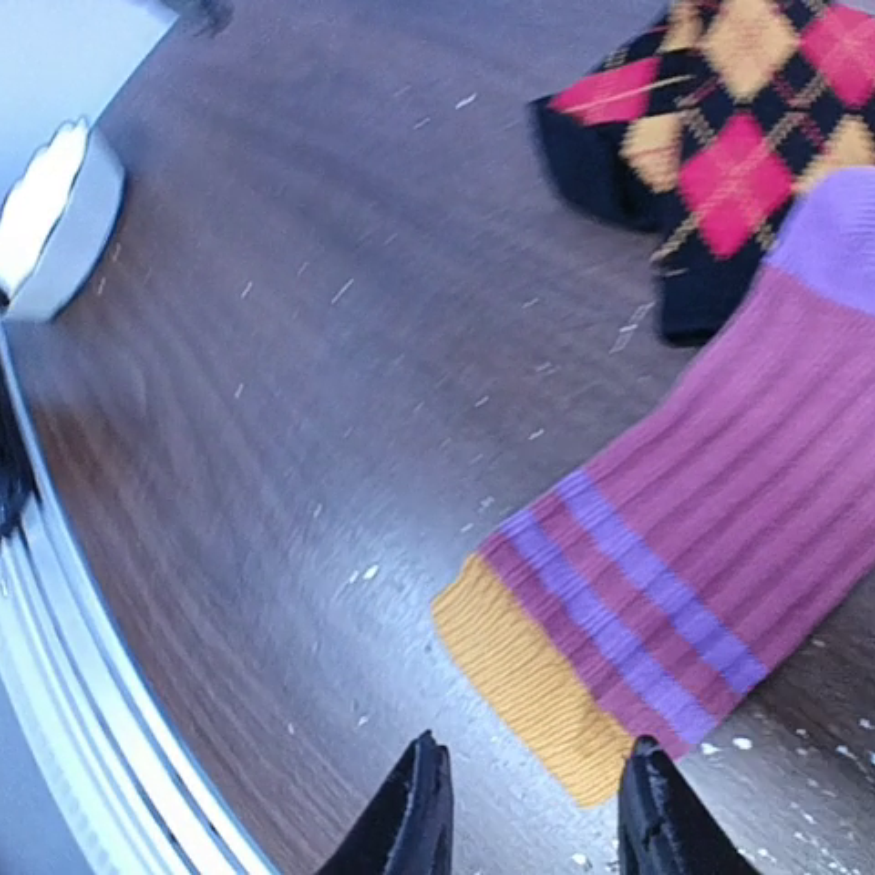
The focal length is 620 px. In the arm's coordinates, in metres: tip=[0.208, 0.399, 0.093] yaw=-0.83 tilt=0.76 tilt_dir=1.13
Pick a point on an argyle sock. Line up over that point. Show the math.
Argyle sock: pixel (609, 132)
Where the gripper would land: (621, 702)
Error right in the image ≈ 0.008 m
Error up in the image ≈ 0.184 m
Image right, in the arm's axes = (cos(yaw), sin(yaw)) = (cos(-0.83), sin(-0.83)) = (0.675, -0.738)
Image up, in the arm's axes = (-sin(yaw), cos(yaw)) = (0.738, 0.675)
Move = error right * image right + error up * image up = 0.008 * (0.675, -0.738) + 0.184 * (0.738, 0.675) = (0.141, 0.118) m
Target = tip + move = (0.208, 0.399) + (0.141, 0.118) = (0.349, 0.517) m
Distance to move = sqrt(0.141^2 + 0.118^2) = 0.184 m
Lined up already (within 0.02 m)? 0.184 >= 0.02, so no
